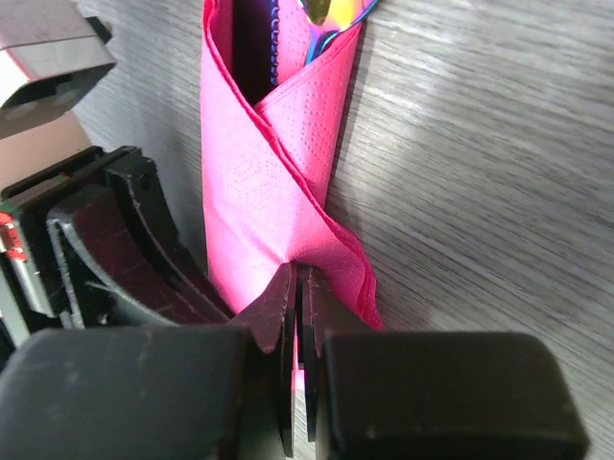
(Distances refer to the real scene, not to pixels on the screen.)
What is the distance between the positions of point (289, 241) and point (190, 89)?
0.075 meters

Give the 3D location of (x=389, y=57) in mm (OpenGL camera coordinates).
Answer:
(21, 44, -96)

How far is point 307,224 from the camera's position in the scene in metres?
0.129

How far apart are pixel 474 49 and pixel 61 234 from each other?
0.140 meters

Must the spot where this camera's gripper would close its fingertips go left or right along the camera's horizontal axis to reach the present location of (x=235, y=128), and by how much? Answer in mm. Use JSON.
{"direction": "left", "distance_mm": 21}

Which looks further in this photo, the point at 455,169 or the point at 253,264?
the point at 253,264

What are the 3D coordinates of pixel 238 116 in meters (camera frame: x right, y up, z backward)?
(-0.023, 0.037, -0.122)

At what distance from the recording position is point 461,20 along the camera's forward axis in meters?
0.082

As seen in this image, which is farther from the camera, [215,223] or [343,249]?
[215,223]

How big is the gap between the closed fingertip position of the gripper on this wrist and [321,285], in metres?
0.032

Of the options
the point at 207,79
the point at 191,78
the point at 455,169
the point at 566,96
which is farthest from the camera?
the point at 191,78

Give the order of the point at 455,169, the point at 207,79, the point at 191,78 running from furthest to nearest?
the point at 191,78 → the point at 207,79 → the point at 455,169

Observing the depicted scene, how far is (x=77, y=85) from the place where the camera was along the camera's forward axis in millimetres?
123

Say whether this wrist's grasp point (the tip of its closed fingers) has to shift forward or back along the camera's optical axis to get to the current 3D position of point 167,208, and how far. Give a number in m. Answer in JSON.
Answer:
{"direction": "forward", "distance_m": 0.026}

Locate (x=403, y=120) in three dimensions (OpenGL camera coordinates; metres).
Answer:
(0.026, 0.029, -0.101)

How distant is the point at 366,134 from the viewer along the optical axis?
0.361 ft

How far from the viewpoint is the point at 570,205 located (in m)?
0.084

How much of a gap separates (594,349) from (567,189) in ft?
0.142

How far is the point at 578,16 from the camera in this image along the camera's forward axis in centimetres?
7.1

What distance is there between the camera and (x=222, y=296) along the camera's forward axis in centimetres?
18.2

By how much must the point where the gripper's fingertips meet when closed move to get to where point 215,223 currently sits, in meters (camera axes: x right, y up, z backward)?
(-0.036, 0.020, -0.009)

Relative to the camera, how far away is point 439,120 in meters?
0.095

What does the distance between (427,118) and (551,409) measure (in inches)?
3.14

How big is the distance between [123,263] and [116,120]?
0.317ft

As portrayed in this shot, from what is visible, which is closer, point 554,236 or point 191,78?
point 554,236

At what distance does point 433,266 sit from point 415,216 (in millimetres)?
17

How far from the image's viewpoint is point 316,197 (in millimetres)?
124
